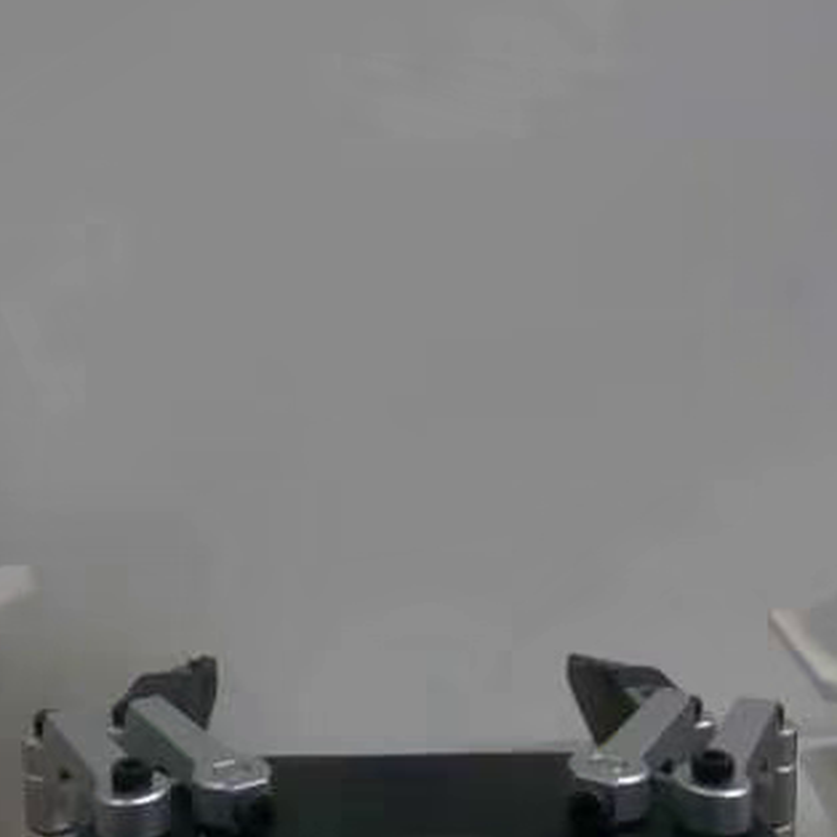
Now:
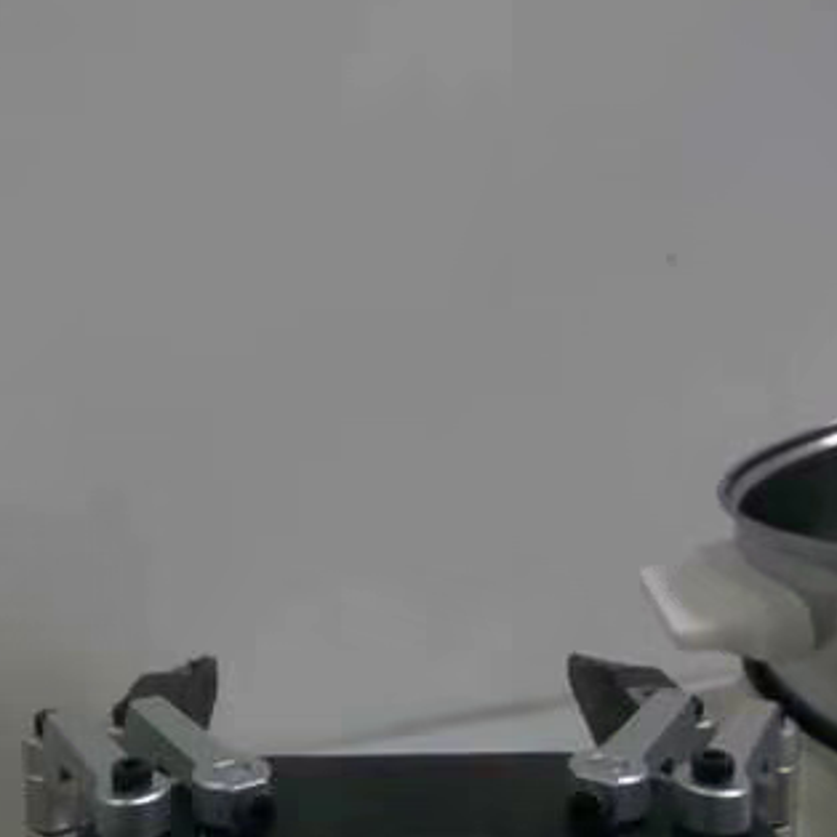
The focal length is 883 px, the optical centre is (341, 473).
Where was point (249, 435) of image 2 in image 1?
[342, 438]
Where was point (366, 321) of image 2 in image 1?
[473, 330]
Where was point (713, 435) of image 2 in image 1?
[832, 477]
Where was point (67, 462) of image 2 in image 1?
[158, 450]
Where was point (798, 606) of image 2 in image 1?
out of view
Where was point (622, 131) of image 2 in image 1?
[760, 151]
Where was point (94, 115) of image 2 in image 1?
[215, 105]
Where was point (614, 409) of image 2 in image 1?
[727, 440]
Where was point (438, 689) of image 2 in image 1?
[515, 715]
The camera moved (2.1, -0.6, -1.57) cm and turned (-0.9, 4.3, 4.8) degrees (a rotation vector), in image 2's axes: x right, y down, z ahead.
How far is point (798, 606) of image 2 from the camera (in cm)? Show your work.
Match in image 1: out of view, so can't triangulate
Depth by eye ≈ 29.8 cm
